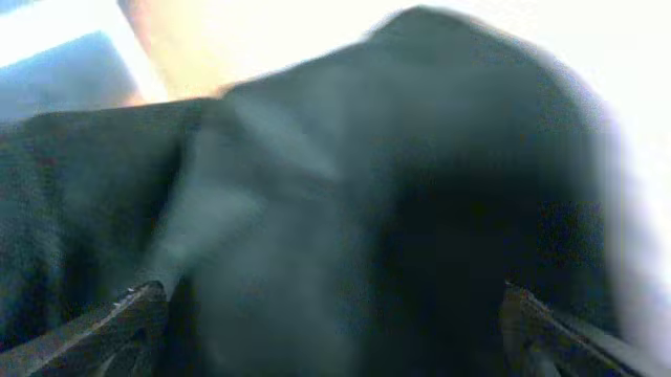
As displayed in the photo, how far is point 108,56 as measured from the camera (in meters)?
0.217

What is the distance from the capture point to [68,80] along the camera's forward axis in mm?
206

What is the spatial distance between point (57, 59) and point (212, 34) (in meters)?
0.096

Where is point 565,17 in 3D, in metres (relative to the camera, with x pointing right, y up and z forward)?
(0.211, 0.154, 0.304)

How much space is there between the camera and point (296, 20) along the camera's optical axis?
267mm

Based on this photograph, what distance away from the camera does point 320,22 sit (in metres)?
0.272

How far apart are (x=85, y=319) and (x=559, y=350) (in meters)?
0.100

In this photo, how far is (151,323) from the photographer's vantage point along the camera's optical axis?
0.089 metres

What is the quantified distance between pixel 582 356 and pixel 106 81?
0.259 metres

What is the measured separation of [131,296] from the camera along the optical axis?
82 millimetres

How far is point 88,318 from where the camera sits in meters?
0.071

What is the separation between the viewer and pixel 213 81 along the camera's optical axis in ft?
0.755

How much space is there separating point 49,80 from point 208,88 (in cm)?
9.0

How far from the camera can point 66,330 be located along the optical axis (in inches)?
2.61

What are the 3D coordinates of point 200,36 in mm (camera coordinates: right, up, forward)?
(-94, 108, 241)

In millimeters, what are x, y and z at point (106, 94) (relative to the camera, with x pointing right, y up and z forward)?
(-140, 57, 209)
